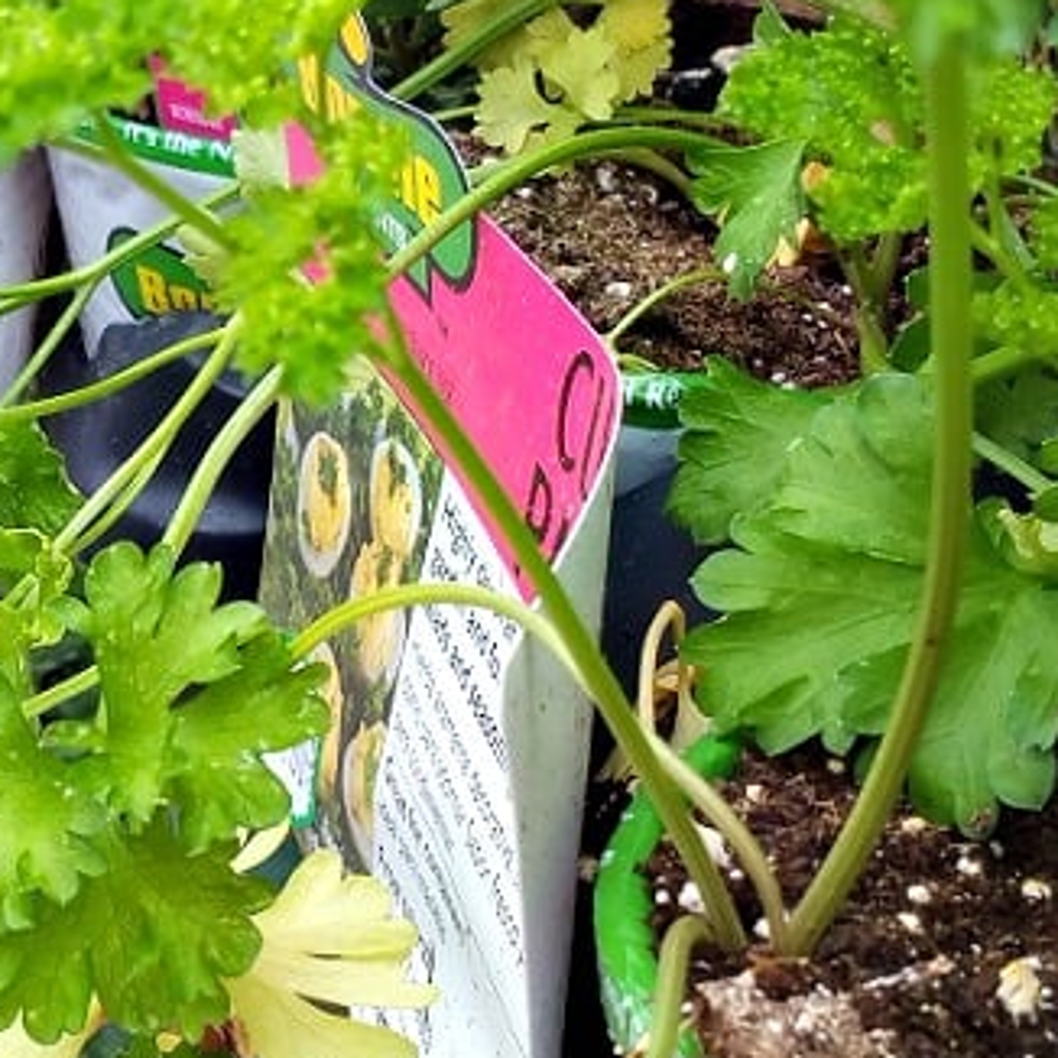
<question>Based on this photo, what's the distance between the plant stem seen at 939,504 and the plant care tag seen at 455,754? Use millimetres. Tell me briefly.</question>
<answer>~76 mm</answer>
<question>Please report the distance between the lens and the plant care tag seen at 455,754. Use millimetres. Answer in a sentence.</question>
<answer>It's about 535 mm away.</answer>
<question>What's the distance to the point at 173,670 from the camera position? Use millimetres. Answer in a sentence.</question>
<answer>Its depth is about 505 mm.</answer>
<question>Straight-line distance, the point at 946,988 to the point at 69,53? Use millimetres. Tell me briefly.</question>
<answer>roughly 128 mm</answer>
